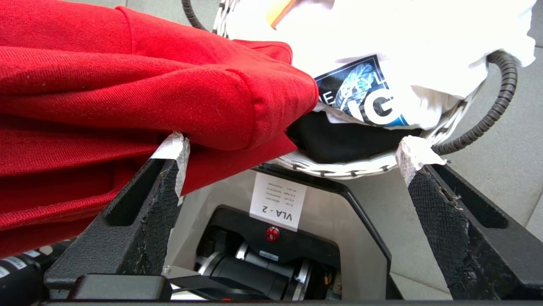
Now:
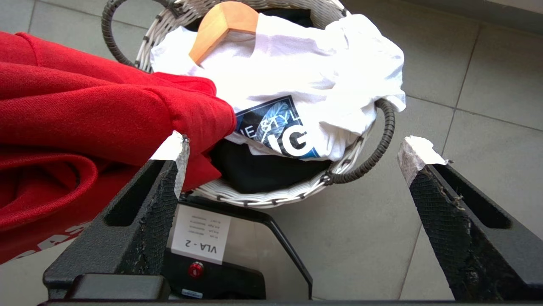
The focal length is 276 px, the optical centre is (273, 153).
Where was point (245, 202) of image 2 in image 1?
[322, 172]
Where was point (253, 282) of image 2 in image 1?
[328, 251]
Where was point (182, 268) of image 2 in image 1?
[259, 232]
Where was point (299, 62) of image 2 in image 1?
[387, 14]
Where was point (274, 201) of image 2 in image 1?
[353, 173]
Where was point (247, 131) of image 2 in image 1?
[326, 97]
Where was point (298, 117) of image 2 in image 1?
[383, 80]
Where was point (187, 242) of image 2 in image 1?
[264, 208]
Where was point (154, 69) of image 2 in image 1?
[230, 37]
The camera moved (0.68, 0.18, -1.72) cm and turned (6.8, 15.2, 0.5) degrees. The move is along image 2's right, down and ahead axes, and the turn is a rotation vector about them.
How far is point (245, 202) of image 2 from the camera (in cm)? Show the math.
Match in image 1: (322, 172)
Lens distortion: small
Corrected for the turn = (322, 172) rotated by (-6.8, -15.2, -0.5) degrees = (249, 205)
Parallax in x = 249 − 245 = 4 px, too small to triangulate
Depth ≈ 43.0 cm
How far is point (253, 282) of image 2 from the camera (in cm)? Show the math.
Match in image 1: (328, 251)
Lens distortion: small
Corrected for the turn = (328, 251) rotated by (-6.8, -15.2, -0.5) degrees = (256, 287)
Parallax in y = 287 − 282 = 5 px, too small to triangulate
Depth ≈ 53.3 cm
